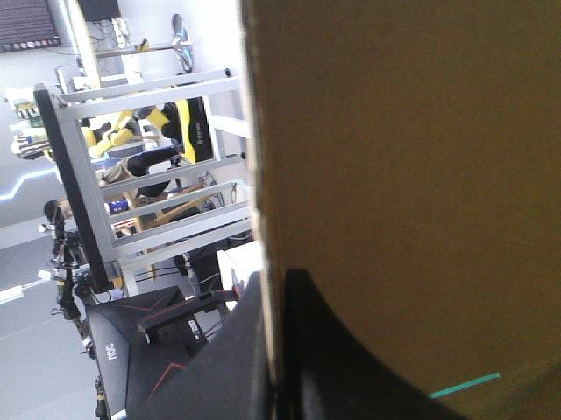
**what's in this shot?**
A plain brown surface fills much of the right side close to the camera, with a cluttered metal rack and other workshop-type gear in the background on the left.

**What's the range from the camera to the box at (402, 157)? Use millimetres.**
Roughly 160 mm.

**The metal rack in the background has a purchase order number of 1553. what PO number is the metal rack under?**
The metal rack is under PO number 1553.

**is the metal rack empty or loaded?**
loaded with stuff

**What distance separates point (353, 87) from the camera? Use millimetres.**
Close to 151 mm.

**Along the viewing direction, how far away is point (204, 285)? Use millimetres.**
The camera is 2709 mm from point (204, 285).

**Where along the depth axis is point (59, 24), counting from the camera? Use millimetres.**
It's about 5049 mm away.

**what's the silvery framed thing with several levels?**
It's a metal rack with assorted items on it.

